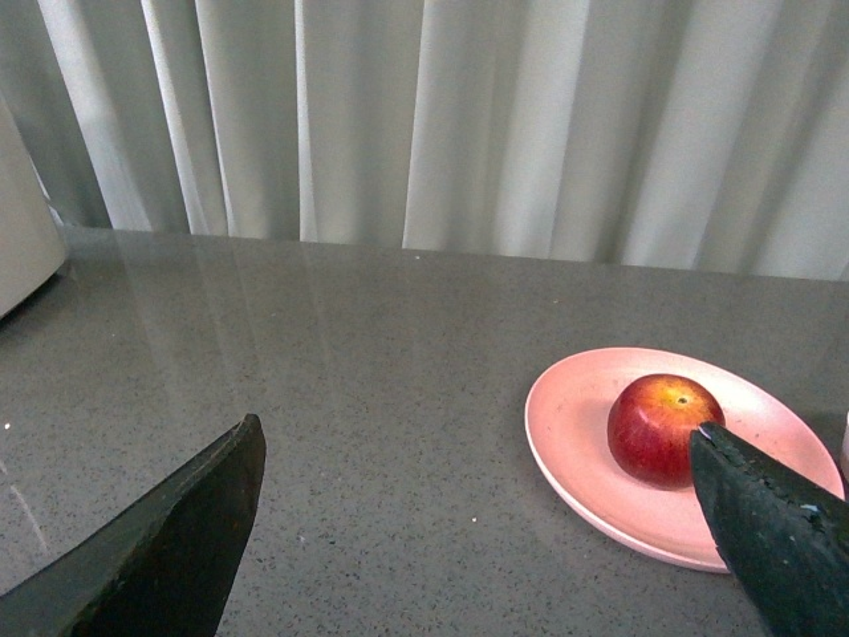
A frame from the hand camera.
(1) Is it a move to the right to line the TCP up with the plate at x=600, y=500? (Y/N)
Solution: Y
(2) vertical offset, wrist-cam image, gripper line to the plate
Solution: down: 22.6 centimeters
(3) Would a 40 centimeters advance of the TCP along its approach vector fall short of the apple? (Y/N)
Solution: N
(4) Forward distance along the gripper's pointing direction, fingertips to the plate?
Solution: 18.5 centimeters
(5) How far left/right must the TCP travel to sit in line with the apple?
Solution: right: 15.1 centimeters
